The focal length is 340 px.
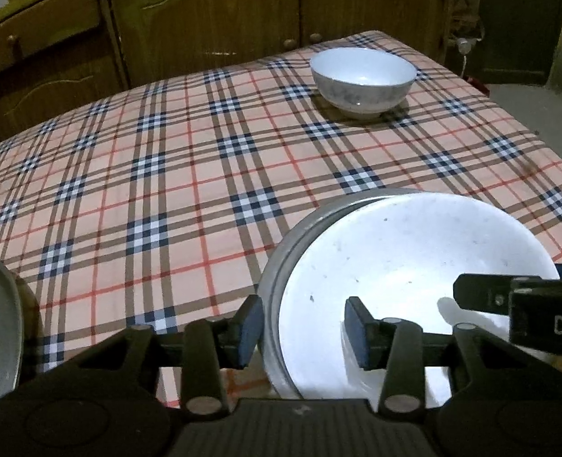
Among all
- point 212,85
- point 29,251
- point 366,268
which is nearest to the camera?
point 366,268

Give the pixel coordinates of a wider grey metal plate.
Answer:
(281, 246)

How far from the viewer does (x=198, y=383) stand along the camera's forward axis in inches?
2.73

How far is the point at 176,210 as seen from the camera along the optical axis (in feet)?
0.986

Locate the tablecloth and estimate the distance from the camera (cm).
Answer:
(149, 174), 34.0 cm

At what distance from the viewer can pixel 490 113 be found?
1.266 ft

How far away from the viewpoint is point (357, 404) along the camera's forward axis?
0.193 ft

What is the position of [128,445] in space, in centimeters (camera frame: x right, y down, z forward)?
(-2.7, 3.7, 4.5)

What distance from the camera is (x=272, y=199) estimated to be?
0.302 metres

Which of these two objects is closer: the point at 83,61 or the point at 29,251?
the point at 29,251

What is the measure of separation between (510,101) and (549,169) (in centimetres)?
151.0

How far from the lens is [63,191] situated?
0.336 metres

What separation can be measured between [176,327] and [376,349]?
165 mm

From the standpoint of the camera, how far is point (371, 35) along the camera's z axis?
0.619 metres

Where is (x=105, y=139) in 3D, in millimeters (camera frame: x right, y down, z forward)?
(-237, -119, 398)

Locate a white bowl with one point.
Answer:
(362, 79)

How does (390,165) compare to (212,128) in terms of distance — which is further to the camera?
(212,128)

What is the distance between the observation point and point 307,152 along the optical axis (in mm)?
351

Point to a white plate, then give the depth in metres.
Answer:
[410,255], 0.193 metres

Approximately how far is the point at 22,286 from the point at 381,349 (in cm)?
32.2

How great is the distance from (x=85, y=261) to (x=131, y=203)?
76 millimetres
